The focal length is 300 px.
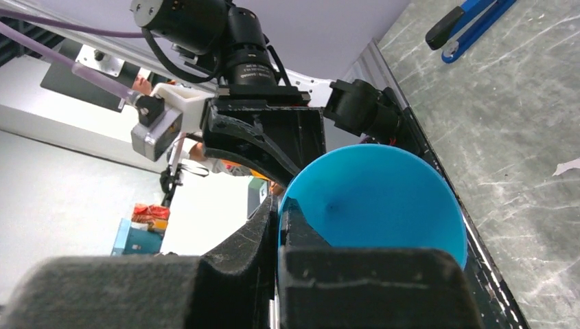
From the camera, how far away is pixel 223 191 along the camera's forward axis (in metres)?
3.076

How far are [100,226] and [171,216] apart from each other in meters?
0.691

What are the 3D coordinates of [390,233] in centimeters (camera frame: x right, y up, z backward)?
(5.9, -4.0, -17.3)

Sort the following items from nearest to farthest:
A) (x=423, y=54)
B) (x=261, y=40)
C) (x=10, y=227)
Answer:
1. (x=261, y=40)
2. (x=423, y=54)
3. (x=10, y=227)

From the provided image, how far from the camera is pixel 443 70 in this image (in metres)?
0.502

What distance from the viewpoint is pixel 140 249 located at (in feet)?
8.473

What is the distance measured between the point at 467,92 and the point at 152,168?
3.391 m

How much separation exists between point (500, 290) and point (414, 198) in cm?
27.2

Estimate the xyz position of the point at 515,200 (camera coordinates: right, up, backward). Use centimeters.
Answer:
(26.4, -4.2, -34.0)

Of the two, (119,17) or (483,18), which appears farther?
(119,17)

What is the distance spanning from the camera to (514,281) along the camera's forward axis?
0.316m

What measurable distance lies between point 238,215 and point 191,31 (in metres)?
2.821

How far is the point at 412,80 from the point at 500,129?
22.1cm

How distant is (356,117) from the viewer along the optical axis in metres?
0.490

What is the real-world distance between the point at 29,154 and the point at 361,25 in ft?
11.586

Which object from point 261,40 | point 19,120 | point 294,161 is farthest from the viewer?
point 19,120

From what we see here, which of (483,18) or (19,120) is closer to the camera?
(483,18)

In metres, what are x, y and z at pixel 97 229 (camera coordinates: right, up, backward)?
(-1.794, -0.606, -2.781)

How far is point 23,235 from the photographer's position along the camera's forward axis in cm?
257.6

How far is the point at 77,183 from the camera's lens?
9.667ft

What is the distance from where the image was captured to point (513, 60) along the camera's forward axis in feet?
1.298

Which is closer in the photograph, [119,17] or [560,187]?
[560,187]

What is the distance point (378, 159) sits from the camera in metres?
0.154
